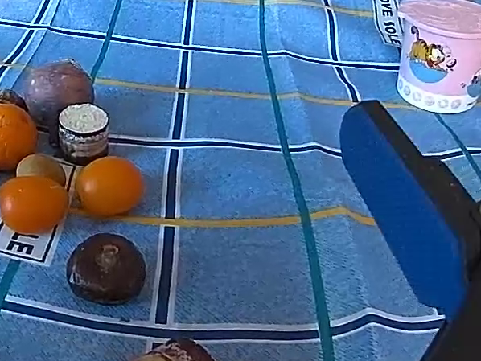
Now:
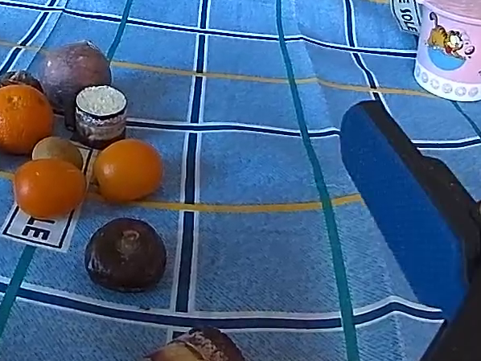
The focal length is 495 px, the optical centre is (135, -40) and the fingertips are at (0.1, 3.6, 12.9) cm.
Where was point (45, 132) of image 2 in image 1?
[28, 149]
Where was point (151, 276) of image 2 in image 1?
[130, 289]
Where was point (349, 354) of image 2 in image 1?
out of view
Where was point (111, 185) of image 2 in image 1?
[93, 200]
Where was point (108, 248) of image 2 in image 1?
[89, 262]
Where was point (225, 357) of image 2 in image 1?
out of view
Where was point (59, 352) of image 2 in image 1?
out of view
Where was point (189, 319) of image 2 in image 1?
[167, 330]
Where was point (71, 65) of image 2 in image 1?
[54, 83]
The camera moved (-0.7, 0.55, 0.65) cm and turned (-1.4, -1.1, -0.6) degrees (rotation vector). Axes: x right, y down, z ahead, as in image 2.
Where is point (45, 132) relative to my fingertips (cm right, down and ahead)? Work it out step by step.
Match in image 1: (28, 149)
Lens distortion: too large to triangulate
Depth ≈ 28.7 cm
Right of the camera ≈ -5.5 cm
Down from the camera ≈ 10.5 cm
From the fingertips = (right, down, depth) − fingertips = (-5.5, 10.5, 28.7) − (0.1, 3.6, 12.9) = (-5.6, 6.9, 15.8) cm
If I closed now, would that point be between the fingertips? no
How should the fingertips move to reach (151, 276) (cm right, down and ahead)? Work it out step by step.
Match in image 1: (130, 289)
Lens distortion: too large to triangulate
Depth ≈ 19.2 cm
Right of the camera ≈ 0.7 cm
Down from the camera ≈ 14.4 cm
From the fingertips = (right, down, depth) − fingertips = (0.7, 14.4, 19.2) − (0.1, 3.6, 12.9) = (0.6, 10.8, 6.3) cm
If I closed now, would that point be between the fingertips? no
